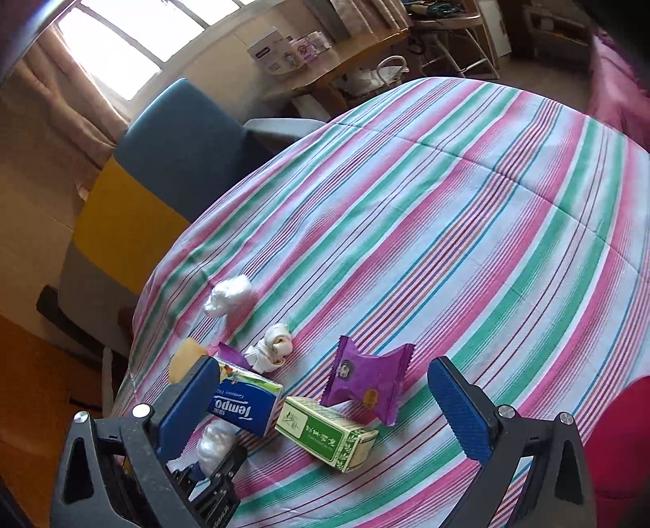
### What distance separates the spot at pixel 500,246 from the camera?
164 mm

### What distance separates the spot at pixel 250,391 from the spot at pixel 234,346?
93 mm

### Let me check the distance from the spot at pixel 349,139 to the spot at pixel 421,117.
114 mm

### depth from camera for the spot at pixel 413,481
125 mm

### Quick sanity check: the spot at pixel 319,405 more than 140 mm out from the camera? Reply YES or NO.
YES

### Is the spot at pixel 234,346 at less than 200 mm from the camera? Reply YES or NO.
NO

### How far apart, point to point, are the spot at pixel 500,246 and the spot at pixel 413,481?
191 mm

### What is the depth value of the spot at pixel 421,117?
277 mm

